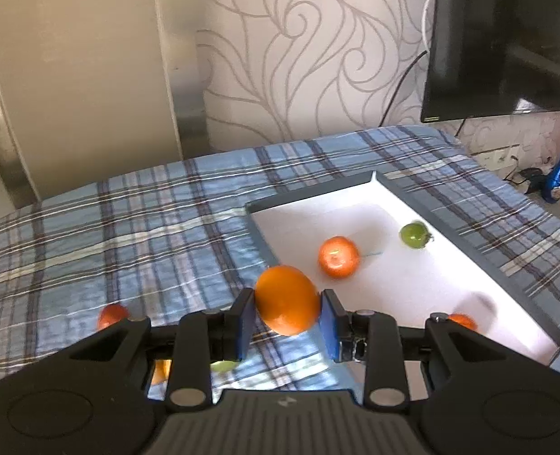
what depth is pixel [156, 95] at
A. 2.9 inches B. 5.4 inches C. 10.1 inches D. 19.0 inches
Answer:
D.
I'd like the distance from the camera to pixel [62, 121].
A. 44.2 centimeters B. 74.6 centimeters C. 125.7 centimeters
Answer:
A.
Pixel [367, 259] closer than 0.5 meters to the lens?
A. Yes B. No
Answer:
A.
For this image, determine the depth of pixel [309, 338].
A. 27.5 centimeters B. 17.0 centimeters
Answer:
A.
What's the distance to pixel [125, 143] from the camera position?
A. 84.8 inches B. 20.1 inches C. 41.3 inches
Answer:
B.
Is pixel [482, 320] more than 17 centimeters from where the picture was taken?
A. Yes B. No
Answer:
A.
